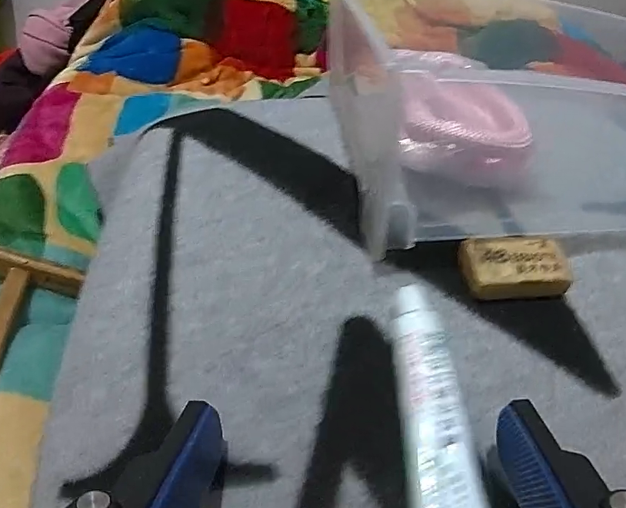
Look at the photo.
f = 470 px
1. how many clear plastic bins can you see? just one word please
one
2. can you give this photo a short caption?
gripper over a grey and black cloth
3. depth of the white tube at pixel [438, 421]
(in centimeters) Just the number.
12.1
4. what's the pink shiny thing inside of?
a clear plastic bin
5. what is distance of the colourful quilt at pixel [208, 21] to the camera
(in centimeters) Just the number.
58.5
